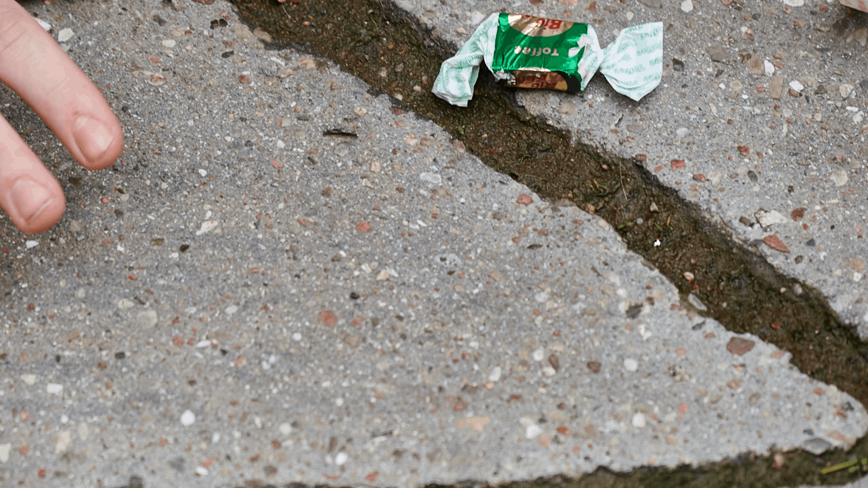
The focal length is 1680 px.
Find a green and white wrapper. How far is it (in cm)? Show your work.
Position in the image: (552, 56)
Edge pixels: (443, 62), (661, 55)
Apparent span = sqrt((661 - 443)^2 + (62 - 55)^2) = 218 px
Real span: about 7.1 cm
Depth = focal length * real span / apparent span = 1680 * 7.1 / 218 = 54.7 cm
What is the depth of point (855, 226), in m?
0.530
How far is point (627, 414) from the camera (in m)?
0.504
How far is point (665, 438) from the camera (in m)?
0.501
